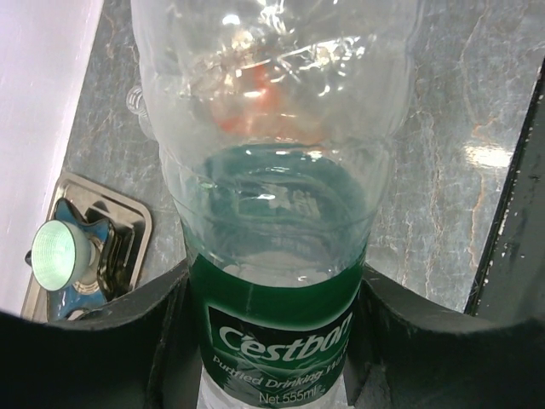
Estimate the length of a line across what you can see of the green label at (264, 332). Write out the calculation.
True size ≈ 4.3 cm
Opposite edges: (198, 329), (347, 336)
Apparent size = √((347 − 198)² + (336 − 329)²) = 149 px
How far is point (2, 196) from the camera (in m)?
0.586
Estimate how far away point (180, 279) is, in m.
0.100
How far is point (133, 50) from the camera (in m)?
0.576
